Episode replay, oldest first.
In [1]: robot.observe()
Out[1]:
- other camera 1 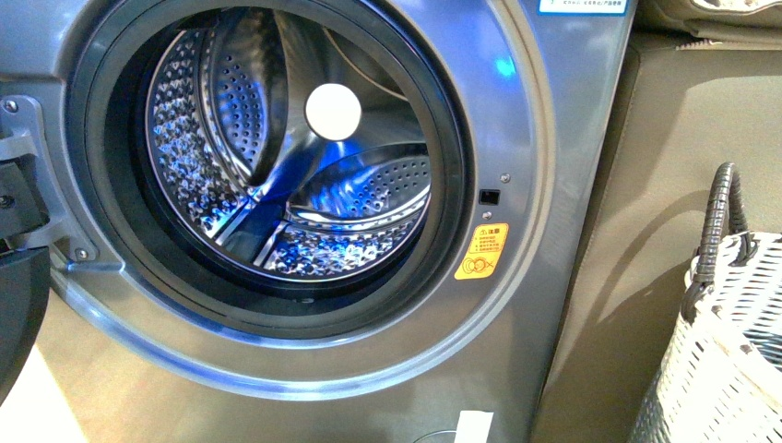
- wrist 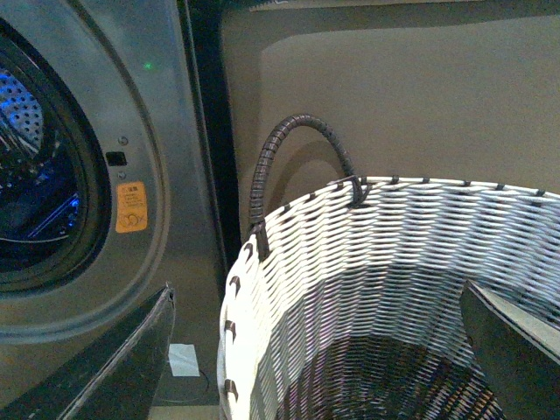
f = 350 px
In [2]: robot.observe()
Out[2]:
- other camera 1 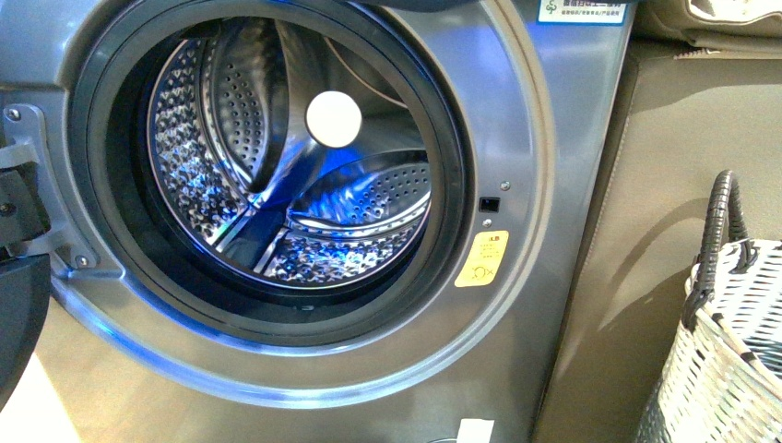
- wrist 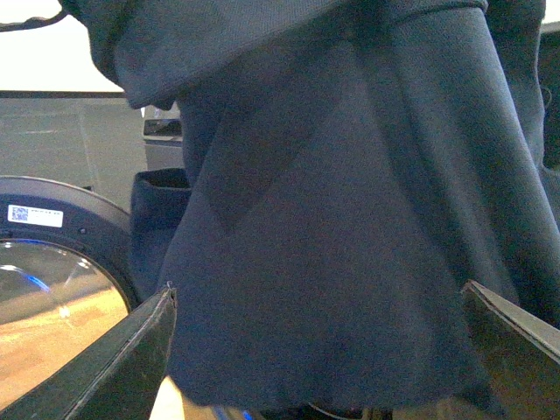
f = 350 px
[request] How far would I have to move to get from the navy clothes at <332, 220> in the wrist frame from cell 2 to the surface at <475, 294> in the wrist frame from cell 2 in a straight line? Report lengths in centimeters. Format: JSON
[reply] {"value_cm": 7.6}
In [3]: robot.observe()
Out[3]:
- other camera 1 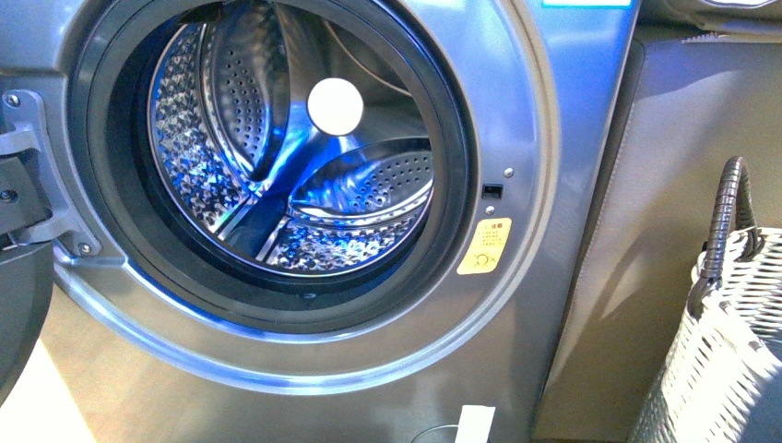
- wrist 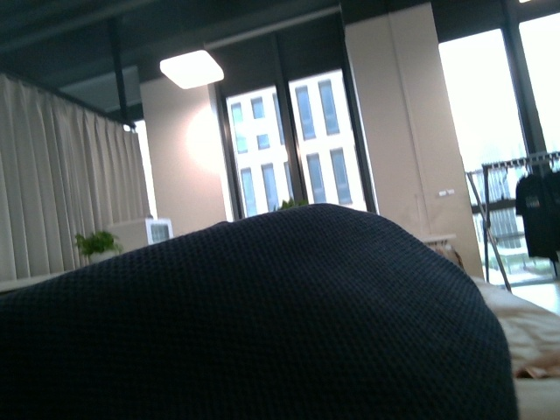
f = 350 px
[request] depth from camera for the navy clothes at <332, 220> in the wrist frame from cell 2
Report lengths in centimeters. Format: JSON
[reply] {"value_cm": 15.9}
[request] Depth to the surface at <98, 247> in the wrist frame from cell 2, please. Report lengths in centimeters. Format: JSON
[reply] {"value_cm": 55.5}
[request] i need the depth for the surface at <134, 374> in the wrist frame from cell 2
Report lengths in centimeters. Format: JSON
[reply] {"value_cm": 7.7}
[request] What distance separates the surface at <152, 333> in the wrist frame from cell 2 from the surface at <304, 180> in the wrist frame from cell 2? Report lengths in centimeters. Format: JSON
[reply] {"value_cm": 9.8}
